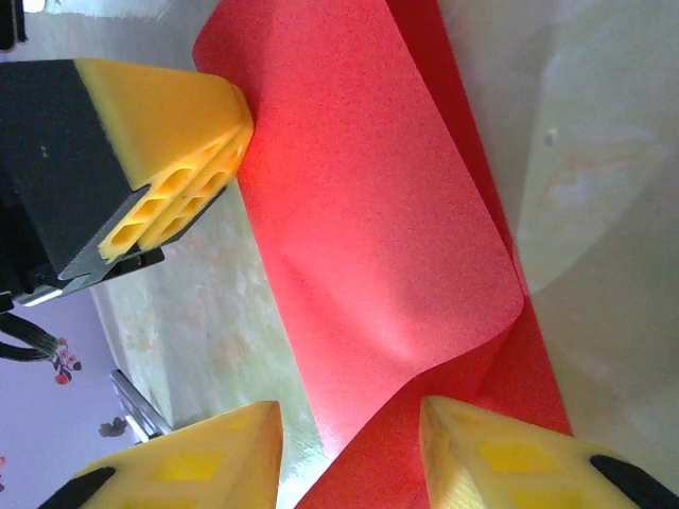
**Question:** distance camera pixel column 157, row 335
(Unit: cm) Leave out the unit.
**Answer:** 33.2

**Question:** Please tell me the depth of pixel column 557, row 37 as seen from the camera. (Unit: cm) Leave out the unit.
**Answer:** 6.5

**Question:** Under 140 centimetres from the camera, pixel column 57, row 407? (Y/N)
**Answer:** Y

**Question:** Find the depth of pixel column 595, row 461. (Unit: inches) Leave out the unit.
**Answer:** 2.4

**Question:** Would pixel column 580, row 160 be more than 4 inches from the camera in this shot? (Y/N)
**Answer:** N

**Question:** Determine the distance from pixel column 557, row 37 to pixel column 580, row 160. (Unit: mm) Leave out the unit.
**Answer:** 20

